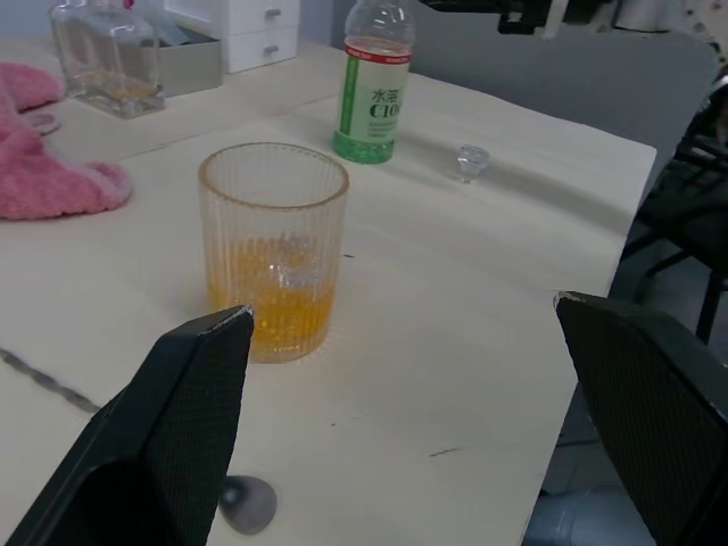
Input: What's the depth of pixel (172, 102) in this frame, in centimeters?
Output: 50.2
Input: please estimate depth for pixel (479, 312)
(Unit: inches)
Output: 11.5
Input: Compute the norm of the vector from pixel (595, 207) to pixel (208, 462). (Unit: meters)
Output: 0.471
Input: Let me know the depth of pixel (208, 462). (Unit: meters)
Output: 0.073
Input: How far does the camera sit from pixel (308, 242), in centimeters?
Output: 19.7
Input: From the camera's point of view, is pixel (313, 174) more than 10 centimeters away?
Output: yes
